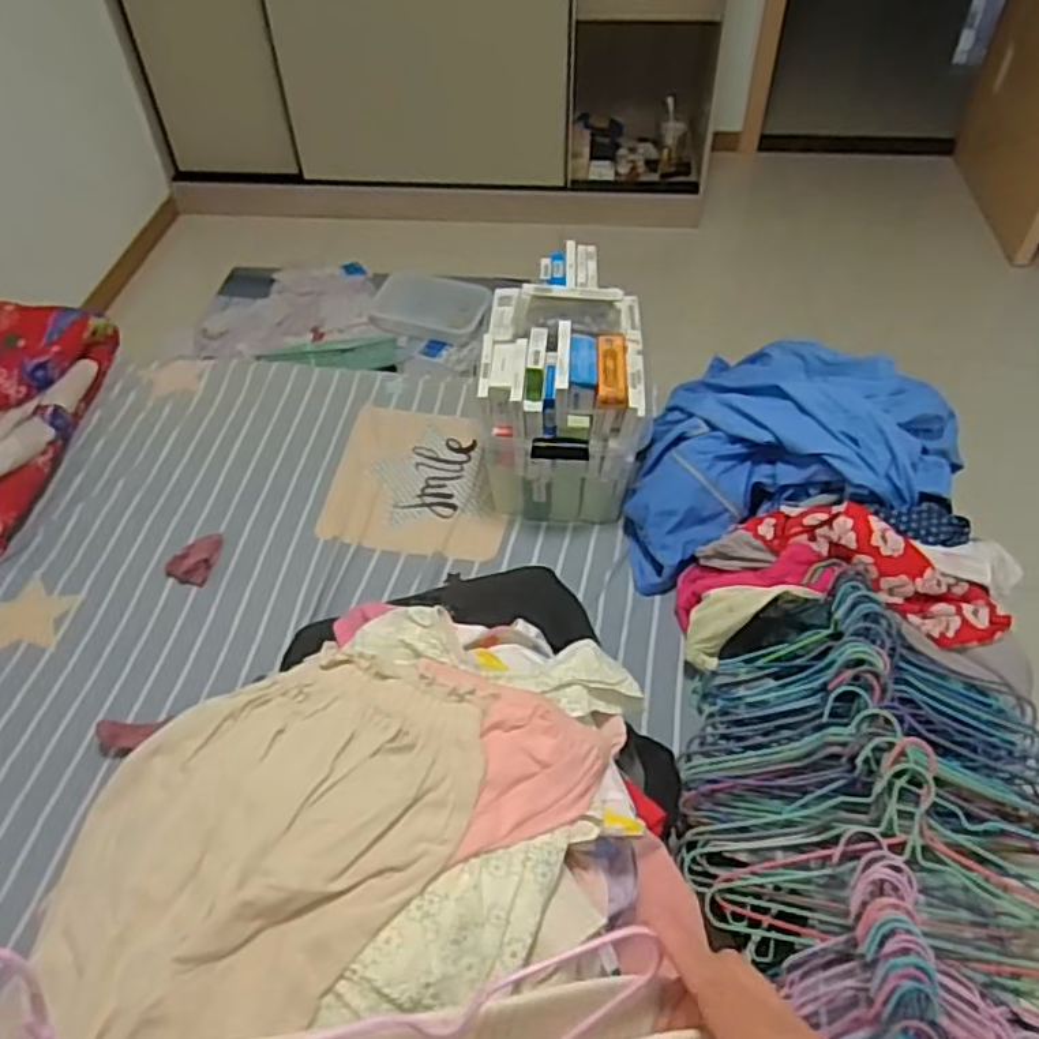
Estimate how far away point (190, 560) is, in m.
1.34
